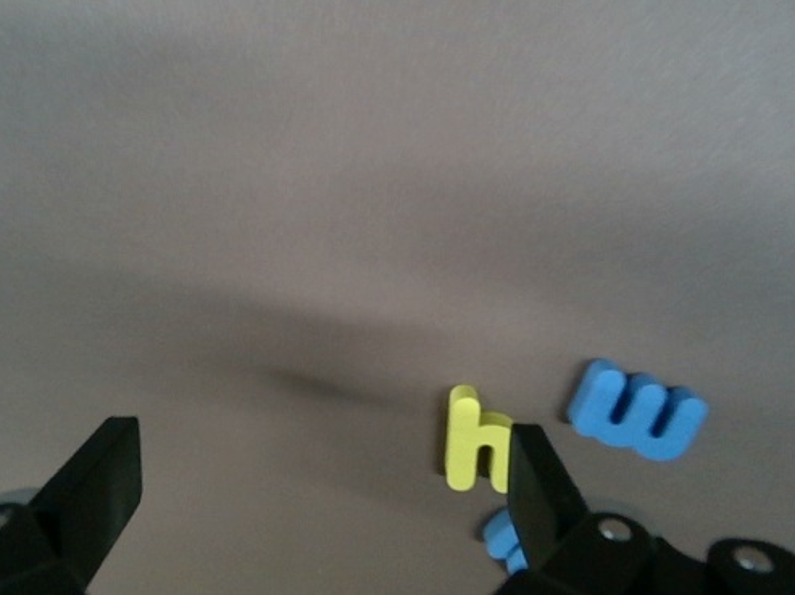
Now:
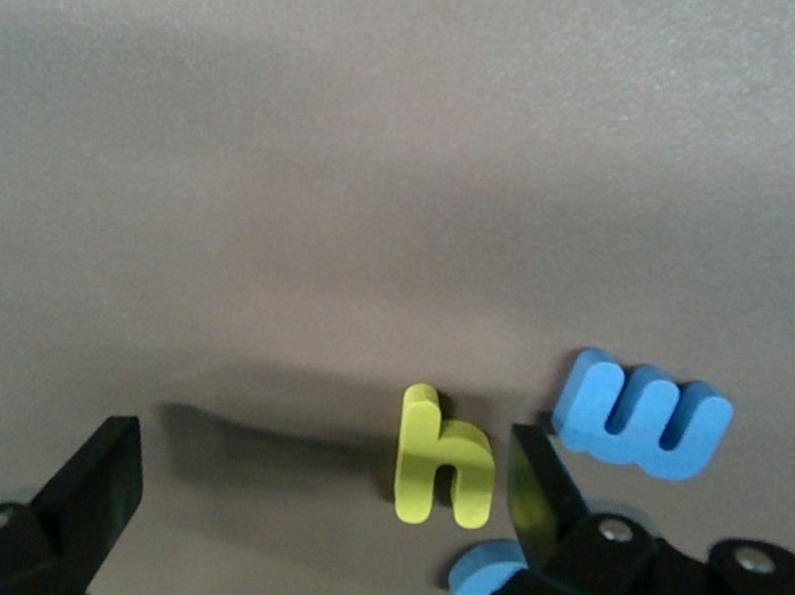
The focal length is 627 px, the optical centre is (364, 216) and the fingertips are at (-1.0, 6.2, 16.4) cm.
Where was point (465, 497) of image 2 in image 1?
[499, 468]
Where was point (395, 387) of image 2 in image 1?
[428, 371]
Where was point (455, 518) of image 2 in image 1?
[492, 485]
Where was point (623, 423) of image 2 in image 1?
[622, 416]
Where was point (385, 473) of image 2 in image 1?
[434, 445]
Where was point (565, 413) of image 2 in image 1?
[577, 408]
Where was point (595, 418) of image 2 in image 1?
[601, 412]
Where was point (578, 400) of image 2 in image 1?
[587, 398]
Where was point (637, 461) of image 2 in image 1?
[633, 445]
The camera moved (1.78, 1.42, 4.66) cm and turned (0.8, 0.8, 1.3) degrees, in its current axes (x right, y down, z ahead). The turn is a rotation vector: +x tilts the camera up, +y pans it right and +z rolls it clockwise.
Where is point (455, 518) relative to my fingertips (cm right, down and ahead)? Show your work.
In image 1: (492, 485)
Lens distortion: small
With the camera's turn undone = (492, 485) rotated by (-0.8, -0.8, -1.3) degrees = (490, 492)
Shift in x = 490 - 455 = 35 px
Pixels from centre = 490 - 364 = 126 px
Depth = (focal length * move right - pixels from centre * move ahead) / shift = (627 * 1.78 - 126 * 4.66) / 35 = (1116.06 - 587.16) / 35 = 528.9 / 35 = 15.1 cm
Right of the camera = (x - centre x) * depth / focal length = (455 - 364) * 15.1 / 627 = 2.2 cm
Down from the camera = (y - centre y) * depth / focal length = (518 - 216) * 15.1 / 627 = 7.3 cm
Offset = (right, down, depth) - fingertips = (2.2, 7.3, 15.1) - (-1.0, 6.2, 16.4) = (3.2, 1.1, -1.3) cm
Between the fingers? maybe
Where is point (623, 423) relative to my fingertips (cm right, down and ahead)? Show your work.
In image 1: (622, 416)
Lens distortion: small
With the camera's turn undone = (622, 416) rotated by (-0.8, -0.8, -1.3) degrees = (618, 419)
Shift in x = 618 - 623 = -5 px, too small to triangulate
Estimated depth ≈ 14.7 cm
Right of the camera = (x - centre x) * depth / focal length = (623 - 364) * 14.7 / 627 = 6.1 cm
Down from the camera = (y - centre y) * depth / focal length = (423 - 216) * 14.7 / 627 = 4.9 cm
Offset = (right, down, depth) - fingertips = (6.1, 4.9, 14.7) - (-1.0, 6.2, 16.4) = (7.1, -1.3, -1.7) cm
Between the fingers? no
